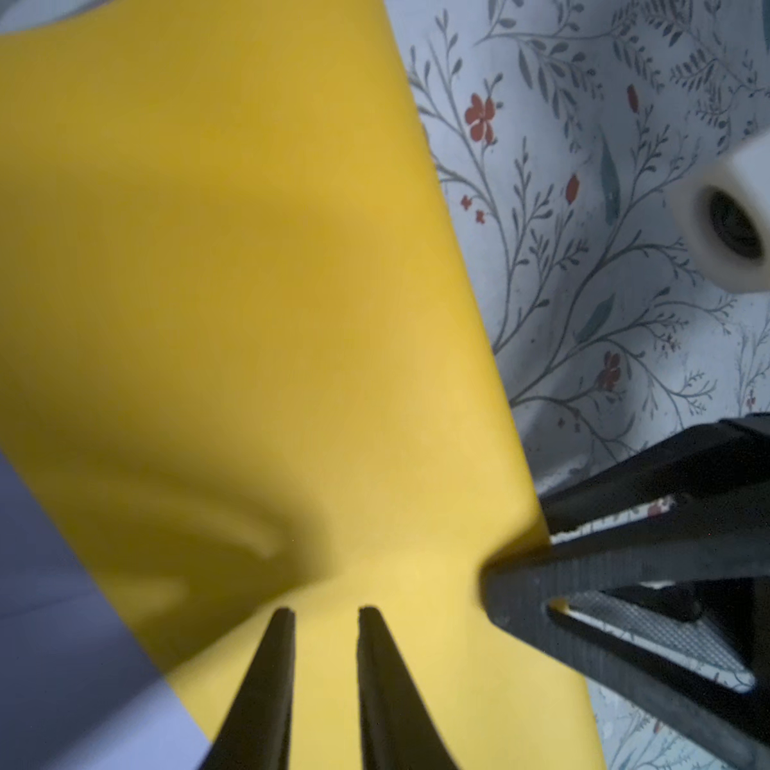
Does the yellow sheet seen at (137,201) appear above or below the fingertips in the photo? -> above
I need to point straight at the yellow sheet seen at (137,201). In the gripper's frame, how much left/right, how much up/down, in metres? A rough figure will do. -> 0.03 m to the left and 0.08 m up
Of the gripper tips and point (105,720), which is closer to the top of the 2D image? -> the gripper tips
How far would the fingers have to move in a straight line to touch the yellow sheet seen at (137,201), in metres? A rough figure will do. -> 0.09 m
